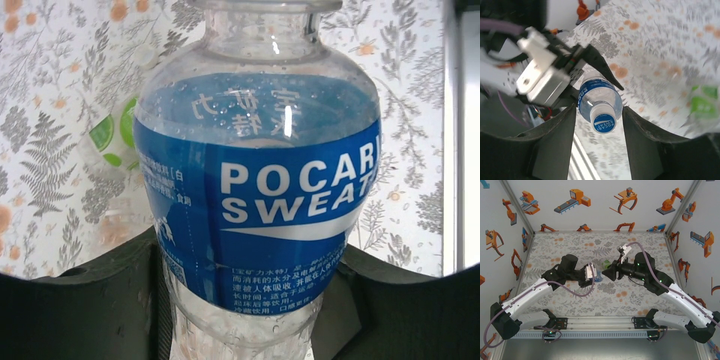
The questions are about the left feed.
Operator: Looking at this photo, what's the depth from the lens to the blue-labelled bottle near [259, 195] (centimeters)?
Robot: 5.4 centimeters.
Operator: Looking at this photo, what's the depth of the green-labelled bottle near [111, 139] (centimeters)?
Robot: 33.5 centimeters.
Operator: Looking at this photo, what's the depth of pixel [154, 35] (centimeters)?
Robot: 40.9 centimeters.
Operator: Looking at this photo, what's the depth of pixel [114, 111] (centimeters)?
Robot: 34.5 centimeters.
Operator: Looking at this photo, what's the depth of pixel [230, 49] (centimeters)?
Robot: 6.2 centimeters.
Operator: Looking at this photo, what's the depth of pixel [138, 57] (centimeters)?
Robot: 41.0 centimeters.
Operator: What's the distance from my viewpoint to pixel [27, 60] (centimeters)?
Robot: 46.1 centimeters.
